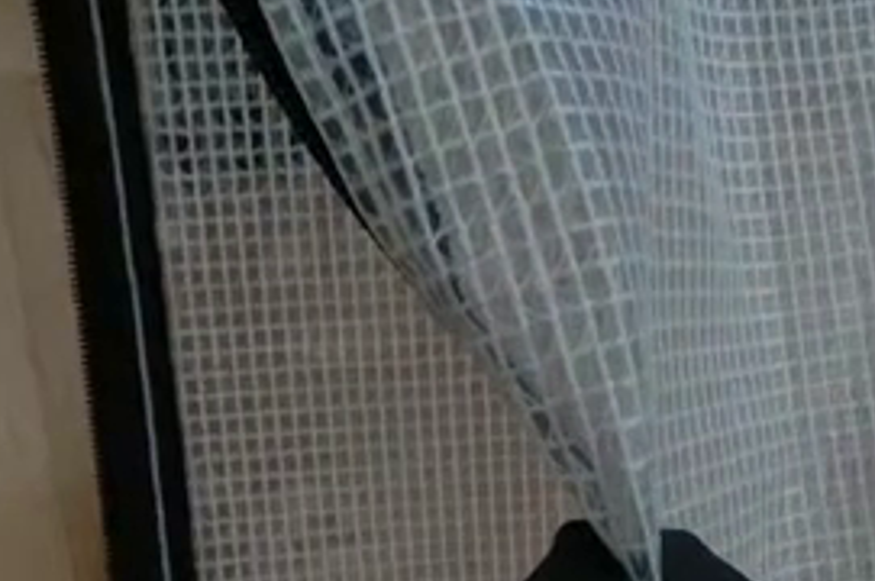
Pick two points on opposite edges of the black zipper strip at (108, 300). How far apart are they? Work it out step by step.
Actual span ≈ 1.4 cm
Edges: (78, 305), (161, 293)
Apparent span = √((161 - 78)² + (305 - 293)²) = 84 px
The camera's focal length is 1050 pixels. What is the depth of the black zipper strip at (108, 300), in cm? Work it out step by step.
Depth = focal length × actual span / apparent span = 1050 × 1.4 / 84 = 17.5 cm
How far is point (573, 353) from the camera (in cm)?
9.8
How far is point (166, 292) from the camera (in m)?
0.18
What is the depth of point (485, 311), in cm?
9.8
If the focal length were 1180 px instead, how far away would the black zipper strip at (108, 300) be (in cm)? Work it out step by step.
Depth = focal length × actual span / apparent span = 1180 × 1.4 / 84 = 19.7 cm
